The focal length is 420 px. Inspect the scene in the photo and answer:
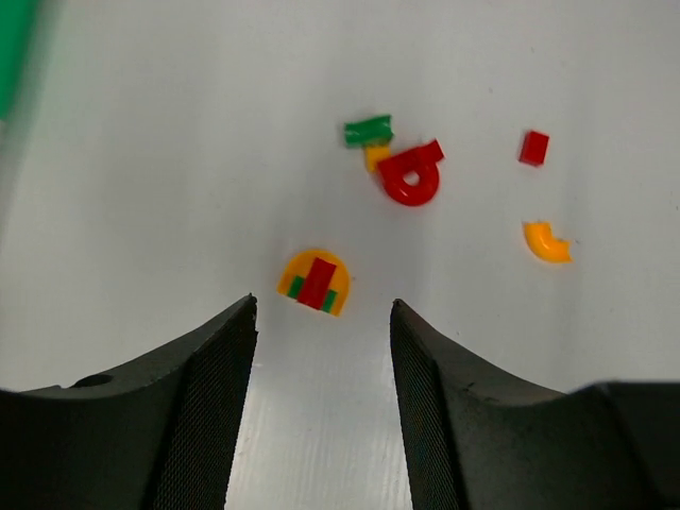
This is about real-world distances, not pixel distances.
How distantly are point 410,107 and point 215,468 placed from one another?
28.6 centimetres

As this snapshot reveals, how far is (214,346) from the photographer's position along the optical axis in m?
0.101

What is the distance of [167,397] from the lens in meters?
0.075

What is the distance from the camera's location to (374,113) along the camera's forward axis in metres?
0.315

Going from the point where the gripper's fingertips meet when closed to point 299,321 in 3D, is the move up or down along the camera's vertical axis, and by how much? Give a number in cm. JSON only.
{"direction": "down", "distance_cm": 2.8}

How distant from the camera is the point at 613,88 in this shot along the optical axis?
33.7 centimetres

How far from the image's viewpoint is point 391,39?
32.2 cm

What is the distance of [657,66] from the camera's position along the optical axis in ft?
1.124

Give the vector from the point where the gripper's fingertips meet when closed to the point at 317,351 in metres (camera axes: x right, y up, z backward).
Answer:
(-0.009, -0.049, -0.147)

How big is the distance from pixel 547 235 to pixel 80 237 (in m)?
0.339

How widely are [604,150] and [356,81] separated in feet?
0.677

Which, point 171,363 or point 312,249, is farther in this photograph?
point 312,249

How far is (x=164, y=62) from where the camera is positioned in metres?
0.303

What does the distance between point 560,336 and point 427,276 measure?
0.371ft

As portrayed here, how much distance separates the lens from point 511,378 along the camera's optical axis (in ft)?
0.267

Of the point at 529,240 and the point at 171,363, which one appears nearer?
the point at 171,363

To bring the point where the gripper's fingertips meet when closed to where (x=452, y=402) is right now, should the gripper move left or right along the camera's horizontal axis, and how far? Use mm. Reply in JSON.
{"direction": "right", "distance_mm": 25}

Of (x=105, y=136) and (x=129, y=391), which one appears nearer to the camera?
(x=129, y=391)

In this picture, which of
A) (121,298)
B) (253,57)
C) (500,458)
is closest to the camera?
(500,458)

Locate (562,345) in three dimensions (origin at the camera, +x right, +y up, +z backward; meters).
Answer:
(0.171, -0.067, -0.314)

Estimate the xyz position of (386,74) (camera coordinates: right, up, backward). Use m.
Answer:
(0.037, 0.141, -0.319)

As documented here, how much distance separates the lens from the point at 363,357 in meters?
0.299

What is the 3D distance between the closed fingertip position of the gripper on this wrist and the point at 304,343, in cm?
15.4

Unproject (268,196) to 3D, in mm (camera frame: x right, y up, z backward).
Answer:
(-51, 45, -302)

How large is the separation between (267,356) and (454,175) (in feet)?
0.633

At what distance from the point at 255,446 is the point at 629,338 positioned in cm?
29.4

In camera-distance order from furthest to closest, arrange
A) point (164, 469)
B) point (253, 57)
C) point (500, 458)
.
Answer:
point (253, 57), point (164, 469), point (500, 458)
